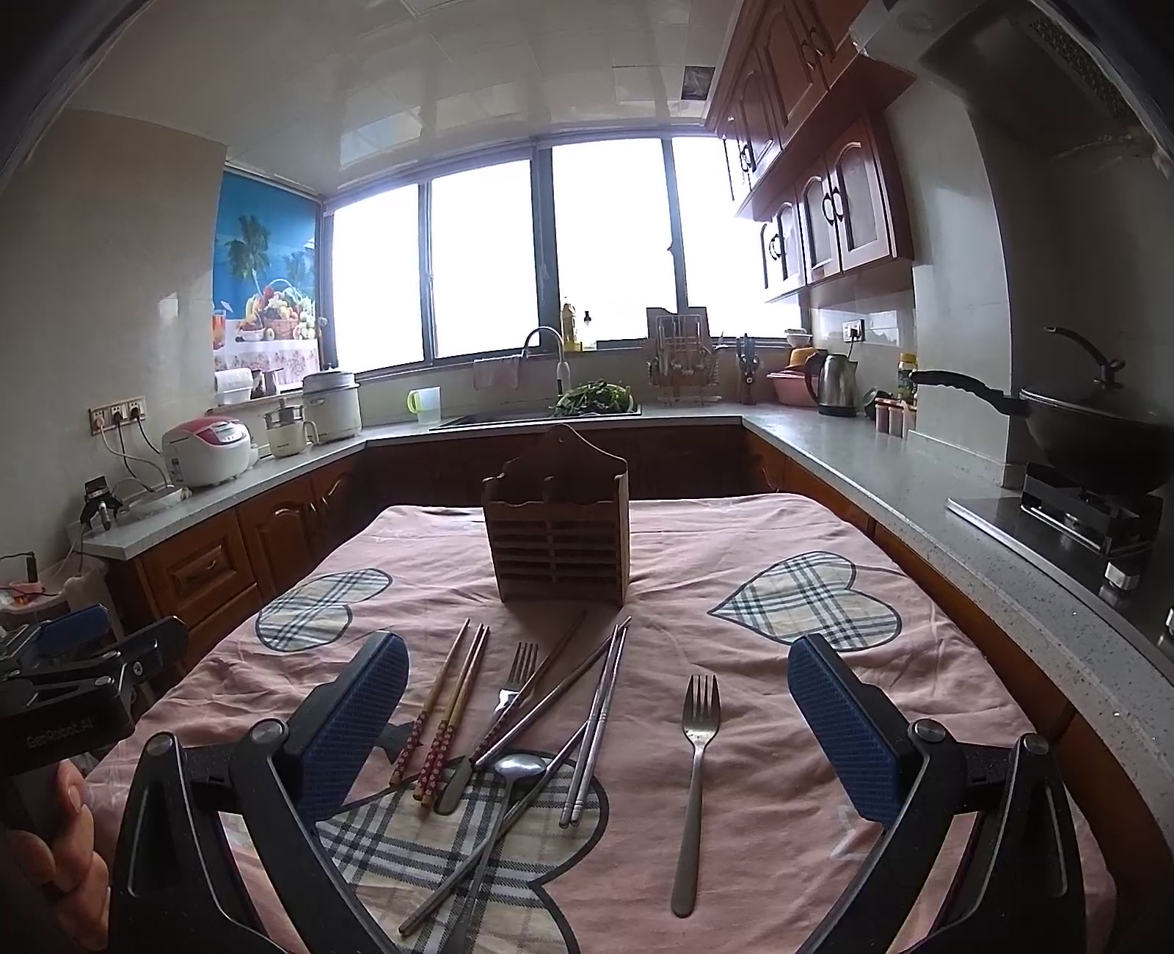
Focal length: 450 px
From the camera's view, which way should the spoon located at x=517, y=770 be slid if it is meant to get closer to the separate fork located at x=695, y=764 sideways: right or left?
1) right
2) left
1)
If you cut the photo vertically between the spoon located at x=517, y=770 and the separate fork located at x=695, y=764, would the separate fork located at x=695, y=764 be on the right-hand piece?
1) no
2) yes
2)
